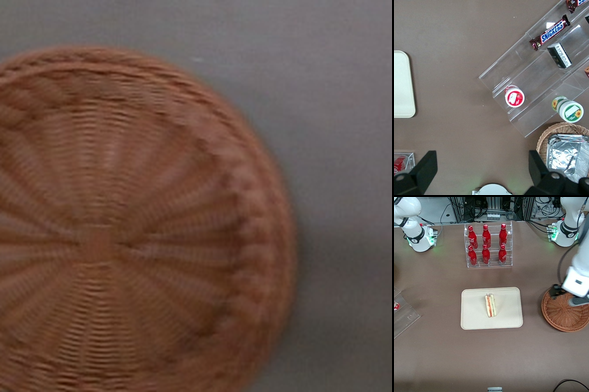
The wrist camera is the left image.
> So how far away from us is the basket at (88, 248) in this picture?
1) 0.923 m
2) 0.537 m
2
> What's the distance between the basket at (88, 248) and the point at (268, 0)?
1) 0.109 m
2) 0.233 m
2
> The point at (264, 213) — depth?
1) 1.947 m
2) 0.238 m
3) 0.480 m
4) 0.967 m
3
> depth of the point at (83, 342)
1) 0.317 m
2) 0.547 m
2
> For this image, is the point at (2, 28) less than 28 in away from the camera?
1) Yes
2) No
1
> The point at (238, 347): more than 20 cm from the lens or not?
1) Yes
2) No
1
